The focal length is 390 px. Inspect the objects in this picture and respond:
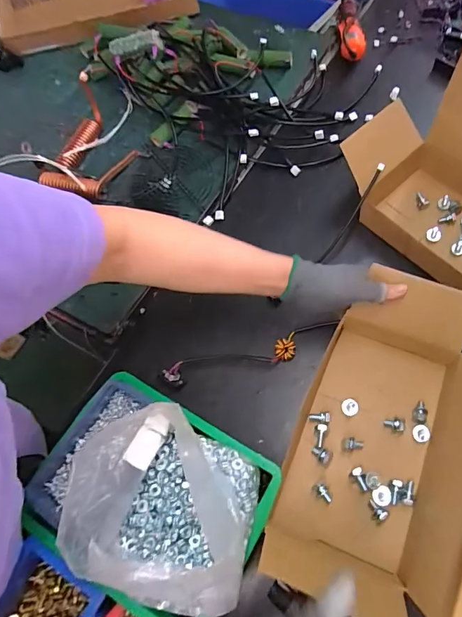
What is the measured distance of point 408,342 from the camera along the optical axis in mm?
475

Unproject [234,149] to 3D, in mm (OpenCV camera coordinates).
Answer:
(14, -289, 695)

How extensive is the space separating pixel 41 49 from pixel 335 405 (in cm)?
99.8

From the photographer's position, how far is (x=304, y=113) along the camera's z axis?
71.4cm

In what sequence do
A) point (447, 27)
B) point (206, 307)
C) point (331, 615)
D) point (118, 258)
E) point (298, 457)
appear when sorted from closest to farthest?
1. point (331, 615)
2. point (118, 258)
3. point (298, 457)
4. point (206, 307)
5. point (447, 27)

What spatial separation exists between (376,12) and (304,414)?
91.1 cm

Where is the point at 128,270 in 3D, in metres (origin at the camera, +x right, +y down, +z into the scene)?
(-0.096, -0.041, 0.419)

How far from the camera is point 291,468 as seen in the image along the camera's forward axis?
1.633ft

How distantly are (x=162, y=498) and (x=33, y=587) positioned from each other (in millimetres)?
173

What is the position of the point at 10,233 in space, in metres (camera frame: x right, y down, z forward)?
(-0.127, -0.047, 0.265)

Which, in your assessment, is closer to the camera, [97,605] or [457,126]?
[97,605]

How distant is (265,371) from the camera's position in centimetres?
55.9

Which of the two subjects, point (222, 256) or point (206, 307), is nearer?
point (222, 256)

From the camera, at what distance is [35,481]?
1.610 ft

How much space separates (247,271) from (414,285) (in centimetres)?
19.7

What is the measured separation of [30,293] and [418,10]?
1.002m

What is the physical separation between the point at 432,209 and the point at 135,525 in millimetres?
595

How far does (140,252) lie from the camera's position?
0.413m

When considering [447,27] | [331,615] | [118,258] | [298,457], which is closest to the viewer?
[331,615]

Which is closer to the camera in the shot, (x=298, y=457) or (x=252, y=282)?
(x=252, y=282)

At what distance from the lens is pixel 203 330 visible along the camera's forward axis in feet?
2.013

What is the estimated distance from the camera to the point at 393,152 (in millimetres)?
548

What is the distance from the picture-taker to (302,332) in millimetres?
561
